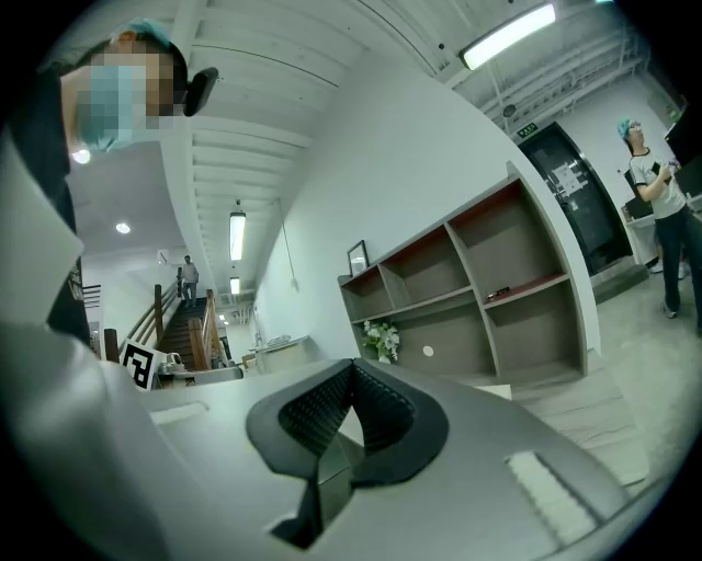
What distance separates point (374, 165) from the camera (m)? 0.80
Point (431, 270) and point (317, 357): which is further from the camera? point (317, 357)
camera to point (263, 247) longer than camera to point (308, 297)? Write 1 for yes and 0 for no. 1
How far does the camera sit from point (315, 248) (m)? 1.37
